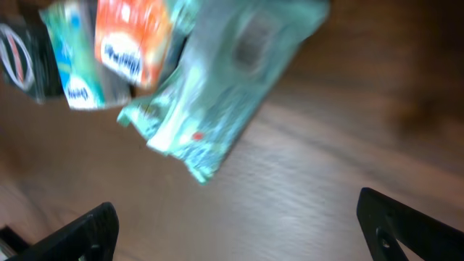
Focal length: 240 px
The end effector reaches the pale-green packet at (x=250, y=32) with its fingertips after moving 0.009m to the right, 0.067m up and 0.042m forward.
